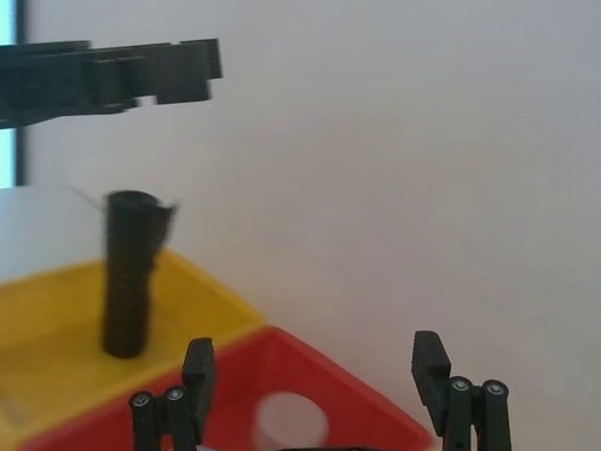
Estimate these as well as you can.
Looking through the camera, pixel (x=507, y=18) is about 31 centimeters away.
Looking through the camera, pixel (x=471, y=369) is about 37 centimeters away.
The distance from pixel (x=322, y=369) to pixel (x=507, y=18) is 29 centimeters.
When pixel (x=356, y=50) and pixel (x=573, y=264) are compared by camera distance, the farther is pixel (x=356, y=50).
The actual distance between pixel (x=573, y=264) and pixel (x=513, y=290) is close to 4 centimeters.
The distance between the lens and pixel (x=577, y=22) is 29 centimeters.
The distance between the lens and pixel (x=322, y=369) is 39 centimeters.
